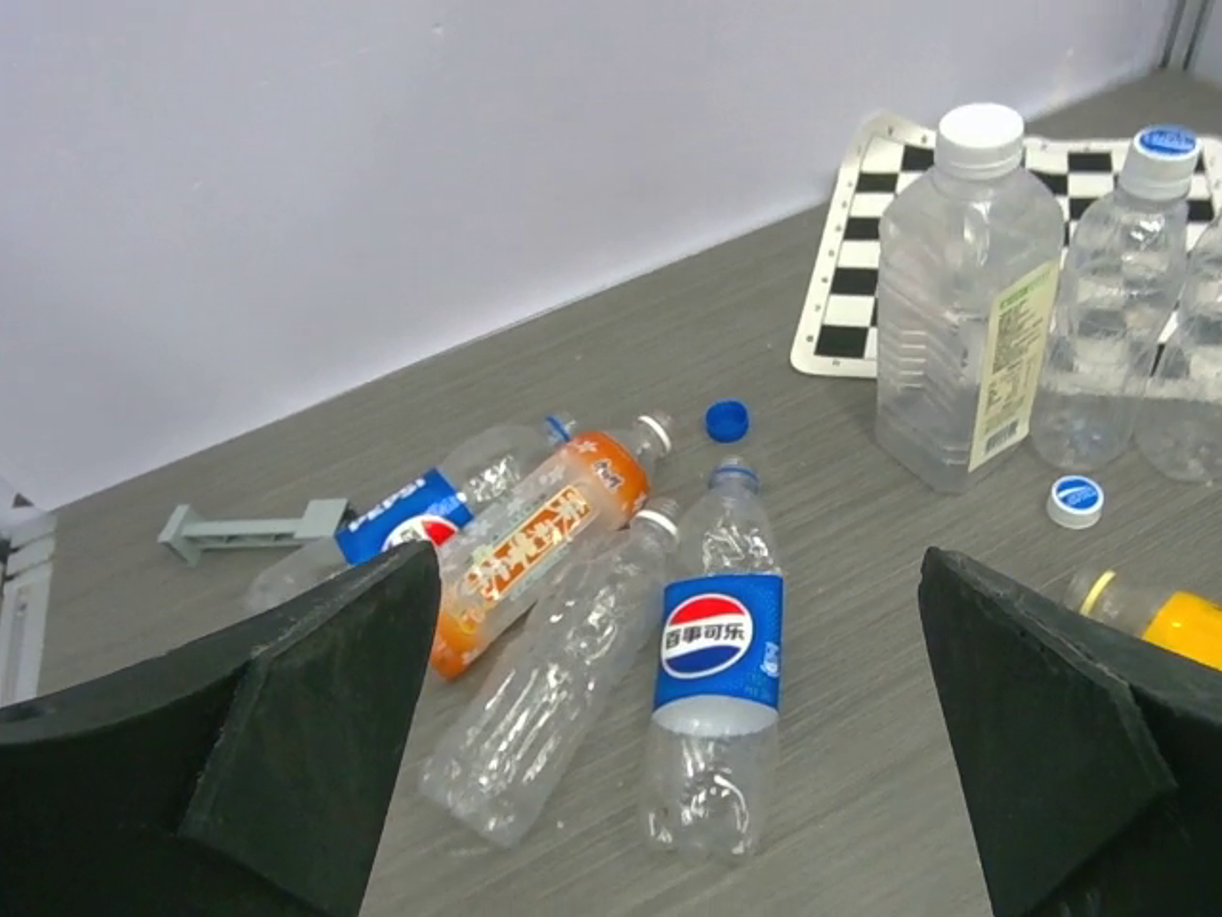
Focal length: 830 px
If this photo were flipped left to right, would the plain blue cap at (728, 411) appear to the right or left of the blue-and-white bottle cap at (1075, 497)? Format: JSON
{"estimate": "right"}
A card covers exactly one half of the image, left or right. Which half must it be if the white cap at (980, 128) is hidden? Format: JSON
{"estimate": "right"}
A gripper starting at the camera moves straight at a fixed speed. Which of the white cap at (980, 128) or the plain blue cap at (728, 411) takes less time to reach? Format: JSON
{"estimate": "the white cap"}
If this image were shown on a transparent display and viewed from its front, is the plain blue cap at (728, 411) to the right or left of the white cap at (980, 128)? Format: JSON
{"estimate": "left"}
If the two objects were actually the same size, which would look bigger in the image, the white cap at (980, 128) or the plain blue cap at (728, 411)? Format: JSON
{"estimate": "the white cap"}
